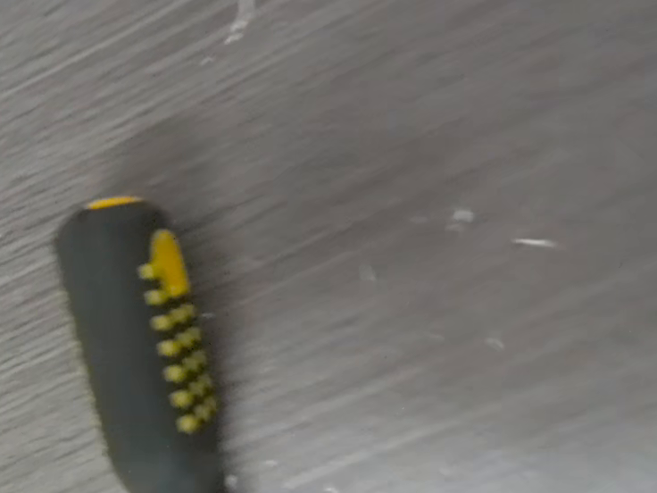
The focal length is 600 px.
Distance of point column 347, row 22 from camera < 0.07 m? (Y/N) N.
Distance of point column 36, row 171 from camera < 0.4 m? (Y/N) Y.
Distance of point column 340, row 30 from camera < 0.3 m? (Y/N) Y.
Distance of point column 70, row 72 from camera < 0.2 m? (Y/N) Y.
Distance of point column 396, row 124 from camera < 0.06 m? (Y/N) N.
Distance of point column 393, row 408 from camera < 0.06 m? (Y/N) N.
